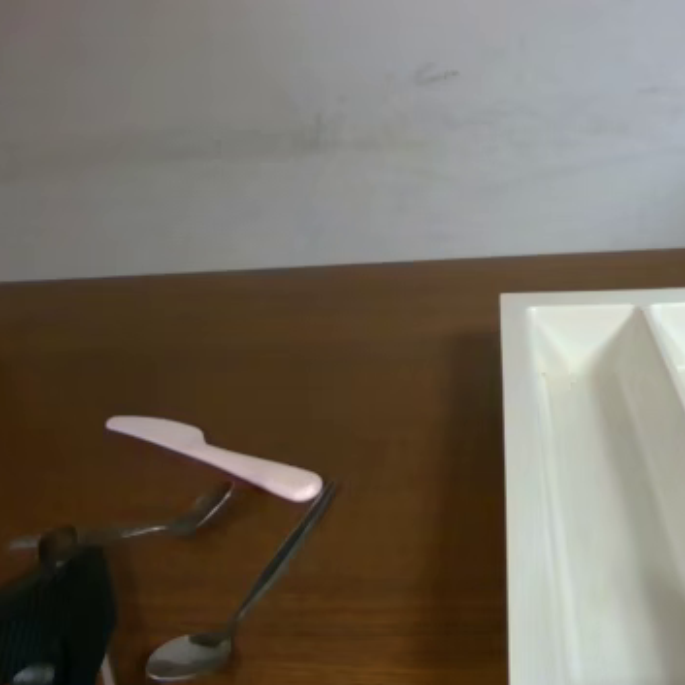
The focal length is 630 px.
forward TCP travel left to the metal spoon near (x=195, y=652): 11.3 centimetres
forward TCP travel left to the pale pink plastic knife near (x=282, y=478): 22.3 centimetres
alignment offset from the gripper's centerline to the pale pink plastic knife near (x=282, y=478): Left: 7.7 centimetres and down: 15.4 centimetres
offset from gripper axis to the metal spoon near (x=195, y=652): Left: 9.4 centimetres and down: 16.3 centimetres
